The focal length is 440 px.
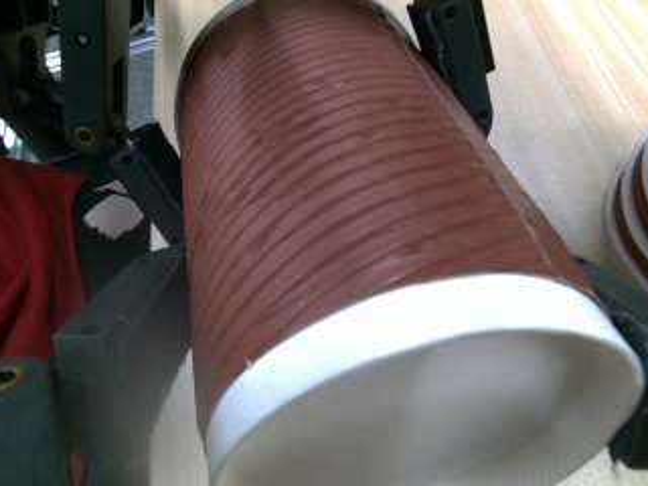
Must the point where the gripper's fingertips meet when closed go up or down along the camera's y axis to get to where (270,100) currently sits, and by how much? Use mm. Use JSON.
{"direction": "up", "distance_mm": 34}

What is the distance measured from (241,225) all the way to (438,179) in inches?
1.18

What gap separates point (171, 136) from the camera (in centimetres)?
20.8

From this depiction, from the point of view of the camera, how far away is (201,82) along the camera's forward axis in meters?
0.09

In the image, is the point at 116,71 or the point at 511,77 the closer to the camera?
the point at 116,71

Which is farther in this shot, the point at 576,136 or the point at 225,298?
the point at 576,136

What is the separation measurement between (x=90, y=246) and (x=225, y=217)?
0.24 meters

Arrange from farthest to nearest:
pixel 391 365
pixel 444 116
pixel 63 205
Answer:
pixel 63 205 → pixel 444 116 → pixel 391 365

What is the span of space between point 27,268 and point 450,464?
10.02 inches

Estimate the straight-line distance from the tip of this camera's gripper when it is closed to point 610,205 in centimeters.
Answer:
11.2

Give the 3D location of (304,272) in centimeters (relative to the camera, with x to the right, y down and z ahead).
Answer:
(-0.3, 0.4, 5.8)

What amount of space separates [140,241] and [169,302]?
0.21 metres

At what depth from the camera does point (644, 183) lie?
13.8 centimetres

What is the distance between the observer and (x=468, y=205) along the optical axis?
0.206 feet

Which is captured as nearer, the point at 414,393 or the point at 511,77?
the point at 414,393

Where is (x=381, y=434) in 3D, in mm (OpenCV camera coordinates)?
(8, 28, 63)

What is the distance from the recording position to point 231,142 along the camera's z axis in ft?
0.25

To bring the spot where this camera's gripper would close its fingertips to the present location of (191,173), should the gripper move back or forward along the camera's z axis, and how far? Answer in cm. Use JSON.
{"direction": "back", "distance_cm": 2.8}

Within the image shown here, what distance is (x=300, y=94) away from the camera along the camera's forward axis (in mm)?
75

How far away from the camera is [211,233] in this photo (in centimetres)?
7.1

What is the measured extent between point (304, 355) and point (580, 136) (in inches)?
6.93

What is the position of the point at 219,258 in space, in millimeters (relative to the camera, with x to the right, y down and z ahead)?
(-16, 2, 67)

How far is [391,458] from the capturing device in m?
0.07

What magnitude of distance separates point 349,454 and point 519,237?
40 millimetres

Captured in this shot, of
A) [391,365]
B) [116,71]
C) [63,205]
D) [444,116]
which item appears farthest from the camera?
[63,205]

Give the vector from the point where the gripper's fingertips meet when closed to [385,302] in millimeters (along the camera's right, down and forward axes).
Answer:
(1, -1, -59)

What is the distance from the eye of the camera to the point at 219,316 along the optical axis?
63 millimetres
